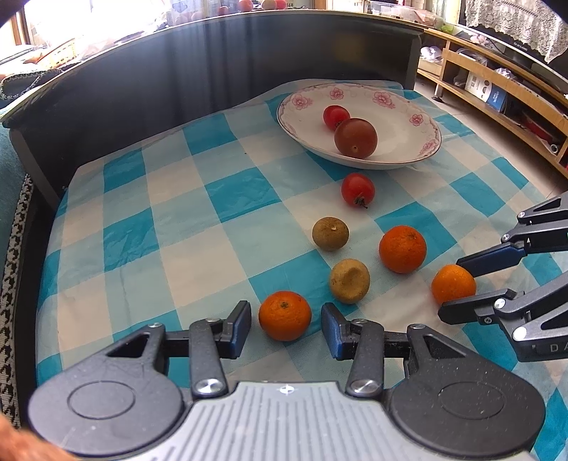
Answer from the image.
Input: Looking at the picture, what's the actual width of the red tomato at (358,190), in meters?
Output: 0.030 meters
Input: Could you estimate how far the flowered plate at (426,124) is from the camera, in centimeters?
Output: 25.8 centimeters
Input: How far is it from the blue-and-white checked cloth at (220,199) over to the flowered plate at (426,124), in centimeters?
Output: 25.0 centimeters
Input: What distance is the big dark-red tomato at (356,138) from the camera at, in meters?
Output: 0.227 meters
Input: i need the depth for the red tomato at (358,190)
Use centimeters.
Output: 21.0 centimeters
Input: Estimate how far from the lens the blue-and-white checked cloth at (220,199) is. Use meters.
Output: 0.235 meters
